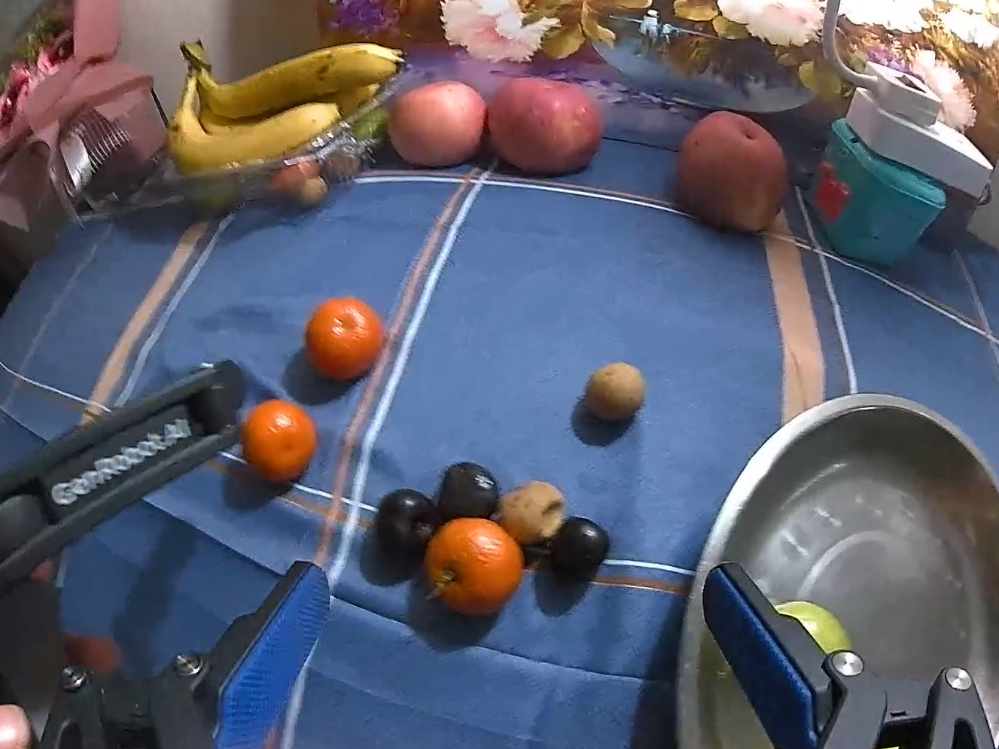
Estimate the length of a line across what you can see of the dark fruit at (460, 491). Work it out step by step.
Actual span ≈ 2.4 cm
Edges: (438, 493), (498, 488)
Span in pixels = √((498 − 438)² + (493 − 488)²) = 60 px
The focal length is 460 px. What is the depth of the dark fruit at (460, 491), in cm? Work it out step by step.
Depth = focal length × actual span ÷ span in pixels = 460 × 2.4 ÷ 60 = 18.4 cm
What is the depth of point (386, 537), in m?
0.171
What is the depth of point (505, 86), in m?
0.246
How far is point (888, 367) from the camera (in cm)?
20.4
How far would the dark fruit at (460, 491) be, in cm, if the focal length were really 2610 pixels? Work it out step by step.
Depth = focal length × actual span ÷ span in pixels = 2610 × 2.4 ÷ 60 = 104.4 cm
